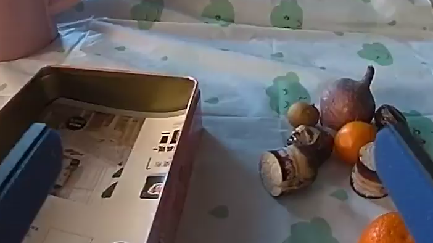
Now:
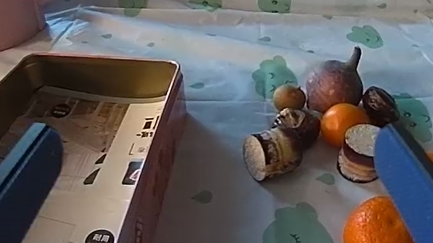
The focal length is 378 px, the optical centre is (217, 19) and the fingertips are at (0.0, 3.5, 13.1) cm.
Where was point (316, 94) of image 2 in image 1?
[330, 111]
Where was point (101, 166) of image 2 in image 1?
[118, 180]
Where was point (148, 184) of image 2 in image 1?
[170, 199]
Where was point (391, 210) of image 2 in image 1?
[403, 225]
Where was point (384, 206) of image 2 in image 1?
[397, 222]
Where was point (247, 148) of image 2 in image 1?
[263, 164]
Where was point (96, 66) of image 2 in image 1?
[112, 80]
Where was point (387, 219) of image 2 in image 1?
[400, 235]
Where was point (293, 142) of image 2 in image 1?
[308, 158]
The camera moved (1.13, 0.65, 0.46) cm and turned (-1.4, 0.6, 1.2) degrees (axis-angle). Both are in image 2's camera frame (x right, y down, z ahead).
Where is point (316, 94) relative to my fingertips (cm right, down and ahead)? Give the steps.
Match in image 1: (330, 111)
Lens distortion: too large to triangulate
Depth by eye ≈ 28.8 cm
Right of the camera ≈ 7.9 cm
Down from the camera ≈ 5.9 cm
From the fingertips = (right, down, depth) - fingertips = (7.9, 5.9, 28.8) - (0.0, 3.5, 13.1) = (7.9, 2.4, 15.7) cm
Would closing now pinch that exact spot? no
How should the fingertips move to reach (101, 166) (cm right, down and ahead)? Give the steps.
Match in image 1: (118, 180)
Lens distortion: too large to triangulate
Depth by eye ≈ 25.0 cm
Right of the camera ≈ -8.4 cm
Down from the camera ≈ 10.7 cm
From the fingertips = (right, down, depth) - fingertips = (-8.4, 10.7, 25.0) - (0.0, 3.5, 13.1) = (-8.4, 7.2, 11.9) cm
Would closing now pinch that exact spot? no
